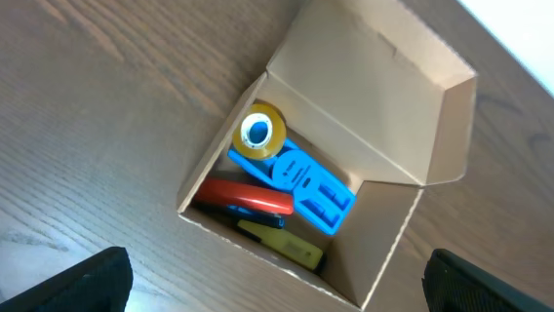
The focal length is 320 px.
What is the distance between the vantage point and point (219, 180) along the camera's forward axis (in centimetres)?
31.5

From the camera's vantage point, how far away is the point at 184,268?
0.335m

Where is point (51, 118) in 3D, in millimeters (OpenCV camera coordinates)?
(-214, -36, 296)

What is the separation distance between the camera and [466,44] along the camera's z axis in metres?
0.458

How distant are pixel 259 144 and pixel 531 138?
0.459 meters

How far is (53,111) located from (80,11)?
0.101 metres

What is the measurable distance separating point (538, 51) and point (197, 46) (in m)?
0.497

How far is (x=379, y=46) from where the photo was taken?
1.089ft

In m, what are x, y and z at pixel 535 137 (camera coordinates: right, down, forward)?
(0.414, -0.029, 0.502)

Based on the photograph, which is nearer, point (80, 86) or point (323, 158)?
point (80, 86)

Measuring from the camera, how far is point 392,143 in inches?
11.88

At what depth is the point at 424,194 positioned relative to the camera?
43.4 cm

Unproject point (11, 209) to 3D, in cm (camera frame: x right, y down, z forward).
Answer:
(-24.4, 4.9, 28.7)

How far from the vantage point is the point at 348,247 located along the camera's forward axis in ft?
1.153

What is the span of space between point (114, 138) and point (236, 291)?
0.680ft

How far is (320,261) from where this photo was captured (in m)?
0.368

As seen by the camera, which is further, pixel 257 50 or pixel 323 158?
pixel 323 158

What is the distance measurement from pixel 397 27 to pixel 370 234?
21.8 centimetres

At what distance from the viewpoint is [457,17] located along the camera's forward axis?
45.3 centimetres

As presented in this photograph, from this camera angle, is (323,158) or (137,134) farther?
(323,158)
